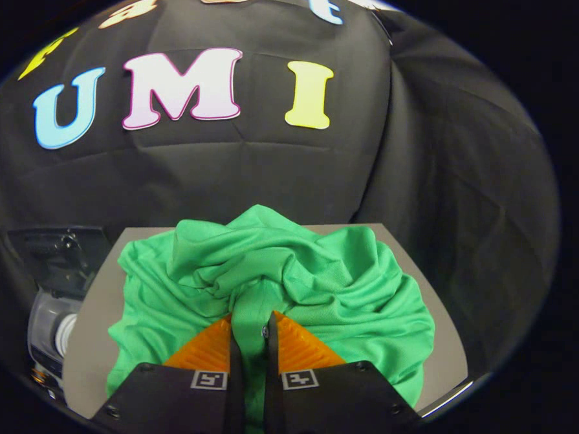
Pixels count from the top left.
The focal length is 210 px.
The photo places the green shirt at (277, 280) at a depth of 0.16 metres.
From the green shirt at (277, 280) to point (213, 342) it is 0.08 metres.
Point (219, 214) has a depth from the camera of 0.70 metres.
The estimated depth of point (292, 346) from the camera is 0.09 metres.
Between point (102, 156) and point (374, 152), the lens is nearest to point (102, 156).
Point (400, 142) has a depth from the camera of 0.67 metres.
